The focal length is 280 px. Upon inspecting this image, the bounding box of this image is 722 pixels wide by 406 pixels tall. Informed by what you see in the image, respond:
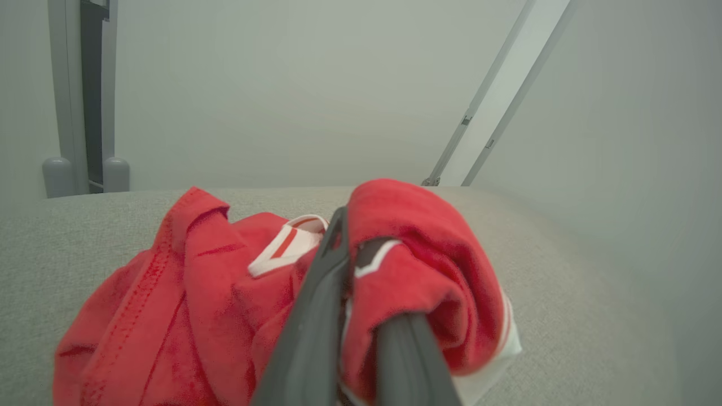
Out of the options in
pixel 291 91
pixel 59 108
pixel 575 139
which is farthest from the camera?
pixel 575 139

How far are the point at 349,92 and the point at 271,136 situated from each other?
0.751 feet

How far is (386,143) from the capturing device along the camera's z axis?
90.5cm

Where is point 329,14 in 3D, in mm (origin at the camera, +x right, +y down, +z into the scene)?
(-60, -383, 564)

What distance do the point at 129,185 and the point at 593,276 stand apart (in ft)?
2.818

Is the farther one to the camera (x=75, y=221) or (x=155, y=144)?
(x=155, y=144)

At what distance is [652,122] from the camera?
0.657 meters

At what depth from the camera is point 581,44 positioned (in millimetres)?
775

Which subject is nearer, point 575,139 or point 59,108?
point 59,108

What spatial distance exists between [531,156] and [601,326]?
2.345 feet

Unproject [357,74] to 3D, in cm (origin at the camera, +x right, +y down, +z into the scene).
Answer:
(-0.3, -31.4, 68.8)

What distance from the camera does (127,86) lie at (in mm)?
438

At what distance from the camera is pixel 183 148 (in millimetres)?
550

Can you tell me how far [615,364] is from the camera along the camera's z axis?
0.932 ft

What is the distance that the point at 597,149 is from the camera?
0.761 m

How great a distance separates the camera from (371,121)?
0.808m

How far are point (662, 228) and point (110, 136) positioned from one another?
120.4 centimetres

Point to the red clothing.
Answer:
[185,292]
